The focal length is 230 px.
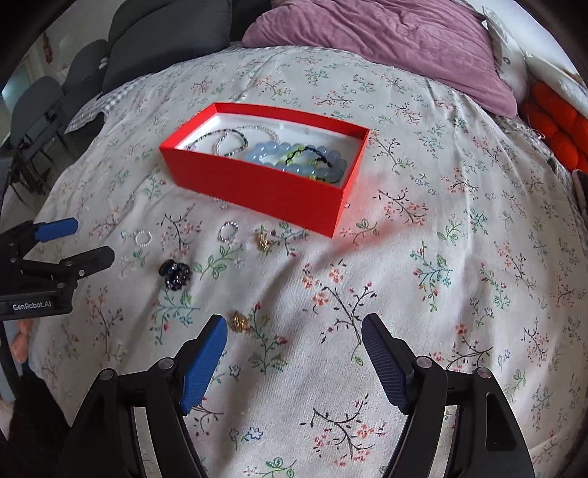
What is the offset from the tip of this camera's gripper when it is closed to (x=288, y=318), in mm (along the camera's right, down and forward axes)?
(-6, 5, 25)

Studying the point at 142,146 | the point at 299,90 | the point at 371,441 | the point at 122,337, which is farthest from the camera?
the point at 299,90

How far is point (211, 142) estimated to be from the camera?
0.198 metres

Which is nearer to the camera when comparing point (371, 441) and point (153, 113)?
point (371, 441)

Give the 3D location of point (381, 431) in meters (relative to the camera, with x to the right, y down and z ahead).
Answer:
(0.058, 0.116, 0.111)

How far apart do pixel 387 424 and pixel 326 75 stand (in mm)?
459

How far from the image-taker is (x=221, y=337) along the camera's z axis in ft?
0.327

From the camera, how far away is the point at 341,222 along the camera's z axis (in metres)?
0.194

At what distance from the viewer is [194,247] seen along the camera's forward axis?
18.2 cm

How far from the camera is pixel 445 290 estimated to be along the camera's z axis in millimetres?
158

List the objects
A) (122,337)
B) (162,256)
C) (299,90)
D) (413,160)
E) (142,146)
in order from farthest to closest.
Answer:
1. (299,90)
2. (142,146)
3. (413,160)
4. (162,256)
5. (122,337)

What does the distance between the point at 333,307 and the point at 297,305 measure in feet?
0.083

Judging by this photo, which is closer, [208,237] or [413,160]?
[208,237]

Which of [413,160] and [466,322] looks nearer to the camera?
[466,322]

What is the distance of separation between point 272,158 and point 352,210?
0.280 ft

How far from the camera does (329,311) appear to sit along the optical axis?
15.6 cm

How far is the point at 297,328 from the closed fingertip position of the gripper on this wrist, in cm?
2.4

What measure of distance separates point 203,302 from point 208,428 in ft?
0.317

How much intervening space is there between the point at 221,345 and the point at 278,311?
0.208ft

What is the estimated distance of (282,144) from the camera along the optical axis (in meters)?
0.179

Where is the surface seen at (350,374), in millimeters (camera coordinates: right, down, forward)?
(36, 77, 133)

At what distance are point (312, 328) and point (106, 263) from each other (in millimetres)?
172

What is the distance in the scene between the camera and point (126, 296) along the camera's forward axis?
161 mm

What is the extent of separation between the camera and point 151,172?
0.222 metres

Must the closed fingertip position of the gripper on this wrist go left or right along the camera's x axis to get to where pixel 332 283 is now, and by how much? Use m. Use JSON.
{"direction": "right", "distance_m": 0.026}

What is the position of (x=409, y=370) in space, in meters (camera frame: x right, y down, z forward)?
(0.041, 0.040, 0.066)

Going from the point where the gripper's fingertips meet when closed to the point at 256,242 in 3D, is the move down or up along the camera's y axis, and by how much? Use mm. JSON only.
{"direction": "up", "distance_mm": 50}
